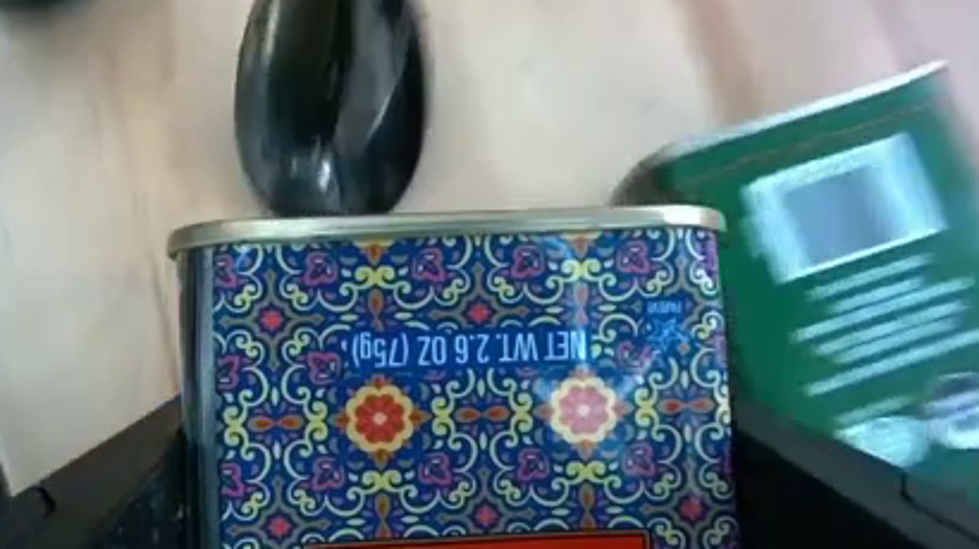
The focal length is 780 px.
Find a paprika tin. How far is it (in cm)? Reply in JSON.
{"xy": [454, 452], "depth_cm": 8.2}
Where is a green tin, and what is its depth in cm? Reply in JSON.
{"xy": [872, 273], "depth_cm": 12.5}
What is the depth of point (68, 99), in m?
0.18
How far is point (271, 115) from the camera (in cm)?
15.8
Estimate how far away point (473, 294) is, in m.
0.08
